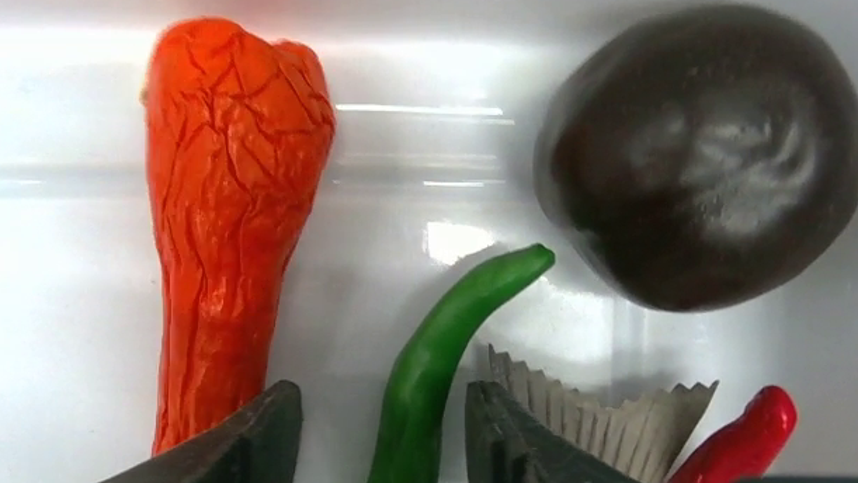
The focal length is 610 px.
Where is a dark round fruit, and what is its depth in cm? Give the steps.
Position in the image: (704, 155)
Edge pixels: (611, 40), (802, 270)
Size in the image = sqrt((802 - 611)^2 + (270 - 40)^2) = 299 px
Physical size ≈ 5.8 cm
Depth = focal length * physical size / size in the image = 610 * 5.8 / 299 = 11.8 cm
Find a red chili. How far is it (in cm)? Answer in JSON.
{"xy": [737, 442], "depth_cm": 12.8}
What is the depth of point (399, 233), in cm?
15.3
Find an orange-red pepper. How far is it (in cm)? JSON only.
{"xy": [219, 218], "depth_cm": 11.3}
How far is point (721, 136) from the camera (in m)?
0.106
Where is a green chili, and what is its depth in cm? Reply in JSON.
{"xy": [409, 457], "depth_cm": 14.5}
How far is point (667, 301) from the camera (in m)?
0.126
